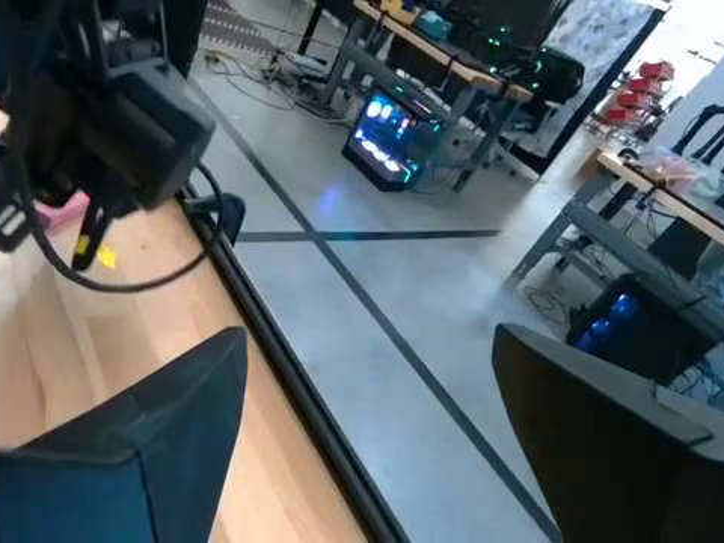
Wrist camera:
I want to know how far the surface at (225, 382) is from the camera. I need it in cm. 8.7 centimetres
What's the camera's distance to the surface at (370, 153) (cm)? 324.3 centimetres
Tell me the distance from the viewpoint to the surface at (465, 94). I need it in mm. 3037 millimetres
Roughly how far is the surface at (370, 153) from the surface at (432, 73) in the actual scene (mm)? 676 millimetres
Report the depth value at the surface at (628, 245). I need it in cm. 255.7 centimetres
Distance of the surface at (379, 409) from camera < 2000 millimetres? yes
